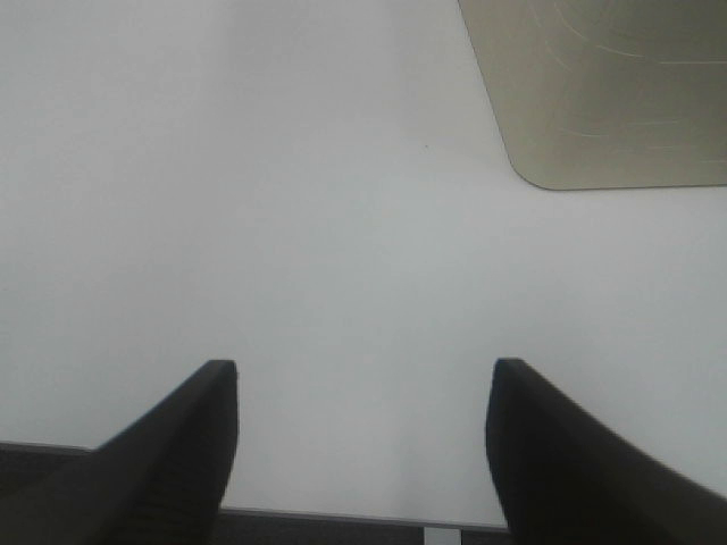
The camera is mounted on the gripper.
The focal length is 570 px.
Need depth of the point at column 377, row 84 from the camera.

Roughly 19.0 inches.

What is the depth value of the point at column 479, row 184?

Looks like 17.0 inches.

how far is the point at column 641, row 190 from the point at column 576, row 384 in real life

I'd say 7.0 inches.

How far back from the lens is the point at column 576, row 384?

13.7 inches.

